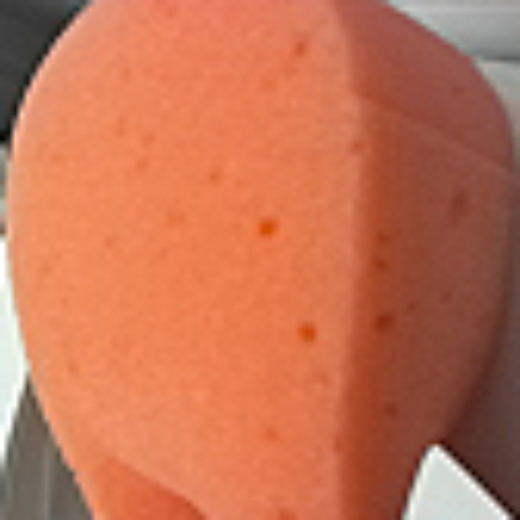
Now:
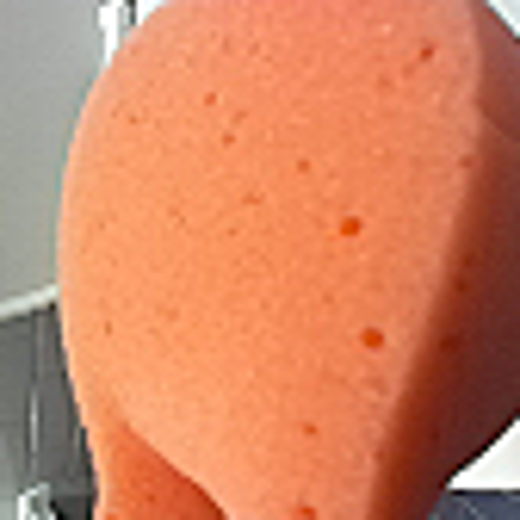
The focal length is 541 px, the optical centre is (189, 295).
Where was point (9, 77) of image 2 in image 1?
out of view
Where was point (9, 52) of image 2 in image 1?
out of view
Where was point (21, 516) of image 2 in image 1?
out of view
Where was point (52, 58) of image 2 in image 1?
out of view
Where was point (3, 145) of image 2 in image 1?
out of view
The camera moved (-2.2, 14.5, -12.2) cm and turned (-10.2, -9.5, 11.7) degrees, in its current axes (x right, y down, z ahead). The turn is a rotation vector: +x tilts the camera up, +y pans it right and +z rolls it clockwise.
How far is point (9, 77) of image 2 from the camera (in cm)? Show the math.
Same point in image 1: out of view, so can't triangulate
Depth by eye ≈ 46.3 cm
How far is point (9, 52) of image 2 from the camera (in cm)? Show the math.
Same point in image 1: out of view, so can't triangulate
Depth by eye ≈ 45.7 cm
